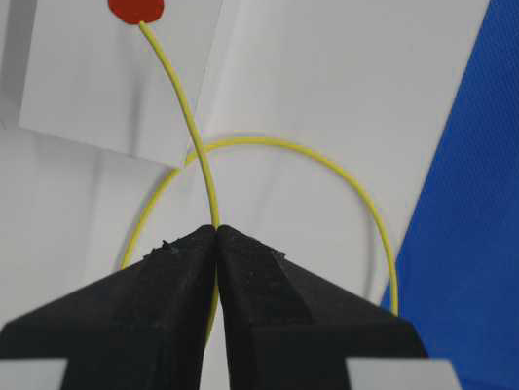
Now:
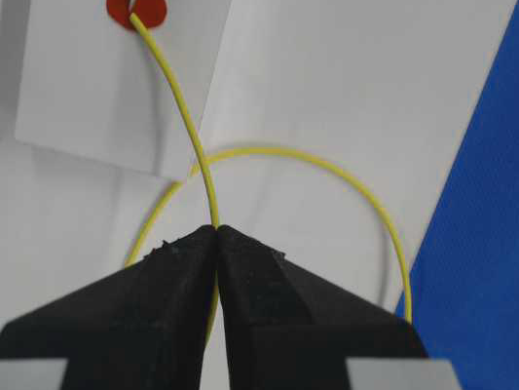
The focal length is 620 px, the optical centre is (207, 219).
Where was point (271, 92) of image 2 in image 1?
[262, 86]
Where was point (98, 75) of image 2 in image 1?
[100, 66]
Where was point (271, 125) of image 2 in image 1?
[262, 117]
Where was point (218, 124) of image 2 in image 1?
[212, 116]
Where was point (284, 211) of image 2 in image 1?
[275, 201]
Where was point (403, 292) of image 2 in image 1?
[389, 283]
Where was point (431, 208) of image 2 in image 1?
[415, 198]
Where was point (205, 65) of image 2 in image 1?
[201, 57]
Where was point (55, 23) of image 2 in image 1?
[60, 16]
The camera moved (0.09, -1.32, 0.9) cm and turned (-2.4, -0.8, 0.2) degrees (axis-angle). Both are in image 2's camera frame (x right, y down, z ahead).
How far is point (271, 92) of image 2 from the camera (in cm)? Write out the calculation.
Same point in image 1: (262, 86)
Lens distortion: small
Corrected for the turn = (262, 86) rotated by (2.4, 0.8, -0.2) degrees = (271, 58)
Parallax in y = 58 − 92 = -34 px
Pixels from centre = 58 − 219 = -161 px
Depth = (focal length × move down − pixels from centre × move ahead) ÷ parallax = (620 × (-1.32) − (-161) × 0.9) ÷ (-34) = (-818.4 − (-144.9)) ÷ (-34) = -673.5 ÷ (-34) = 19.8 cm
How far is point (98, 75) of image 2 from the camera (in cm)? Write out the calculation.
Same point in image 1: (100, 66)
Lens distortion: small
Corrected for the turn = (100, 66) rotated by (2.4, 0.8, -0.2) degrees = (107, 39)
Parallax in y = 39 − 75 = -36 px
Pixels from centre = 39 − 219 = -180 px
Depth = (focal length × move down − pixels from centre × move ahead) ÷ parallax = (620 × (-1.32) − (-180) × 0.9) ÷ (-36) = (-818.4 − (-162)) ÷ (-36) = -656.4 ÷ (-36) = 18.2 cm
